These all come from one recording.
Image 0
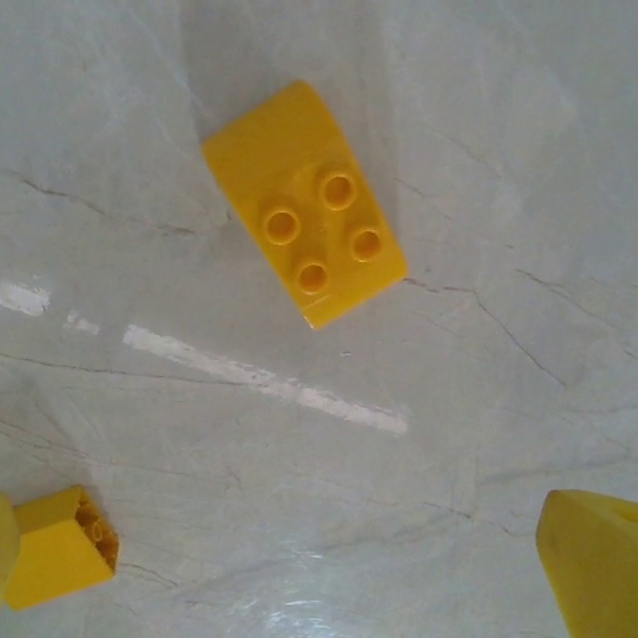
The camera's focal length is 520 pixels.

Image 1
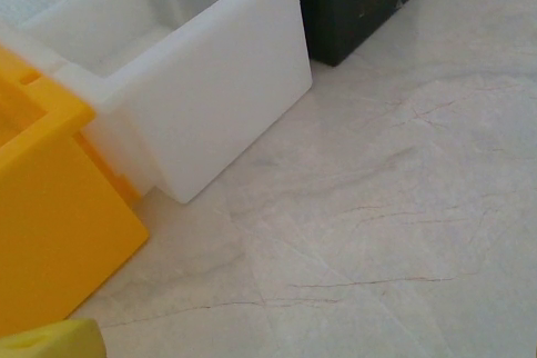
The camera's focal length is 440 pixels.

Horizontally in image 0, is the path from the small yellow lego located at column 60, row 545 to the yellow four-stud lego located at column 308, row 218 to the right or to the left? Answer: right
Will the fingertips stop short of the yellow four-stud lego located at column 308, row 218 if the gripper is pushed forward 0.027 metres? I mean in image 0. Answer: yes
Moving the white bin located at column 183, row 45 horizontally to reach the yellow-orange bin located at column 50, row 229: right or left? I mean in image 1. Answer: left
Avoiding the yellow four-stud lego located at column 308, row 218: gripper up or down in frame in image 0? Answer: down
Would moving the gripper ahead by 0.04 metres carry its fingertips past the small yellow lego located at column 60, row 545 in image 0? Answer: no
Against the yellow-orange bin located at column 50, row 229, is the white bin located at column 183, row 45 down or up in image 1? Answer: up
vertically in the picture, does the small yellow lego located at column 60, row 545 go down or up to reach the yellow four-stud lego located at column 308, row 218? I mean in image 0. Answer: up
